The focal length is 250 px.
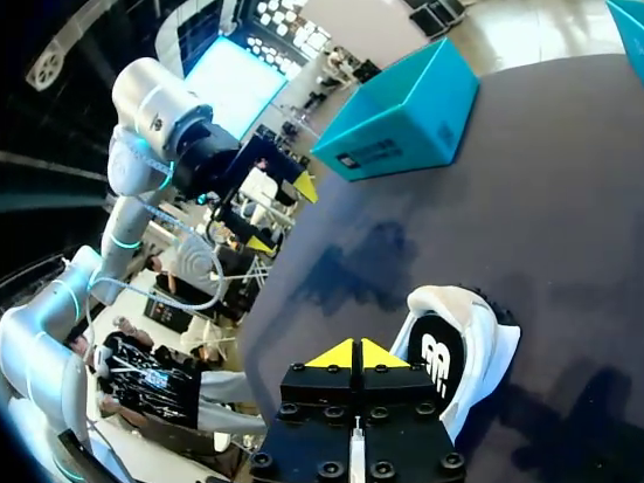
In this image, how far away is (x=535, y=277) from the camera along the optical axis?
180 millimetres

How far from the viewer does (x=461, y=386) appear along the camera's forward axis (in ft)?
0.422

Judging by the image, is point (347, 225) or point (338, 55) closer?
point (347, 225)

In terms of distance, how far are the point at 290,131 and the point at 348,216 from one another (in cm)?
633.6

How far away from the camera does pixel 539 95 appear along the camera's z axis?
24.9 centimetres

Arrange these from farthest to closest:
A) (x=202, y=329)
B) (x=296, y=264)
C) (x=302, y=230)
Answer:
(x=202, y=329) → (x=302, y=230) → (x=296, y=264)

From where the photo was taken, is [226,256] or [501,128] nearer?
[501,128]

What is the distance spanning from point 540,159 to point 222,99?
1.704m

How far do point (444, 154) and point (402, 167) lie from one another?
0.375ft

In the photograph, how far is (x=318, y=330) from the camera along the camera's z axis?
1.496 ft

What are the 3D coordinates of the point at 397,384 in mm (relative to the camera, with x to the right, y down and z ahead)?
(24, 48, 70)

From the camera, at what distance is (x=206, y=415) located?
1.004 metres

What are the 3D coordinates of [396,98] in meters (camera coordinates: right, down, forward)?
(0.211, -0.437, 0.633)

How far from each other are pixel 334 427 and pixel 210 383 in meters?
1.467

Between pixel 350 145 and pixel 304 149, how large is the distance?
4673 millimetres

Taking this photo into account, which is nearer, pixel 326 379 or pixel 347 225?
pixel 326 379

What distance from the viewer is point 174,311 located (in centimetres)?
394.0

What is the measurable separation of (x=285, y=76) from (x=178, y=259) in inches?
94.81

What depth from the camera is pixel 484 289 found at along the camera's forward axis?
0.751ft

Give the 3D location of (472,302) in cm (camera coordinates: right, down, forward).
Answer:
(11.1, 4.5, 15.4)

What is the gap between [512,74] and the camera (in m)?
0.327

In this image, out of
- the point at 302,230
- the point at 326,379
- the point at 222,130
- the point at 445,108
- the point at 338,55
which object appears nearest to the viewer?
the point at 326,379

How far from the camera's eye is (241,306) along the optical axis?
321.1cm
